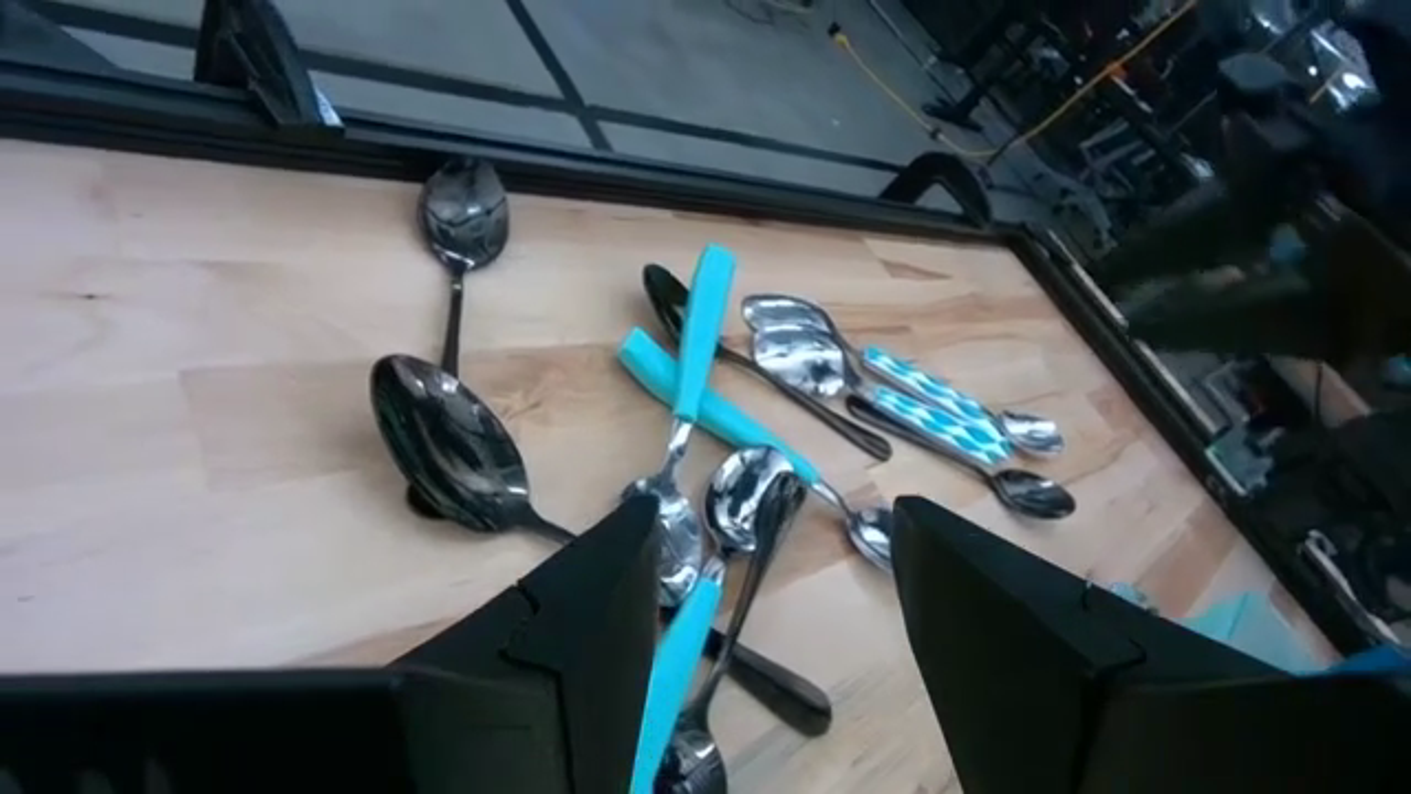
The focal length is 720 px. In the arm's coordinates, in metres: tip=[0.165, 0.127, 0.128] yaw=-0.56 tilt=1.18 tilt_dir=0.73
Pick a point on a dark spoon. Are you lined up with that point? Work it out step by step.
Dark spoon: at (464, 208)
Going straight down, the gripper lands at: (472, 763)
Offset right in the image ~ -0.057 m
Offset up in the image ~ 0.202 m
Image right, in the arm's axes = (cos(yaw), sin(yaw)) = (cos(-0.56), sin(-0.56)) = (0.847, -0.531)
Image up, in the arm's axes = (-sin(yaw), cos(yaw)) = (0.531, 0.847)
Move = offset right * image right + offset up * image up = -0.057 * (0.847, -0.531) + 0.202 * (0.531, 0.847) = (0.059, 0.201) m
Goal = tip + move = (0.165, 0.127) + (0.059, 0.201) = (0.224, 0.328) m
Length of the move = sqrt(0.059**2 + 0.201**2) = 0.209 m
Lined up (within 0.02 m)? 0.209 >= 0.02, so no
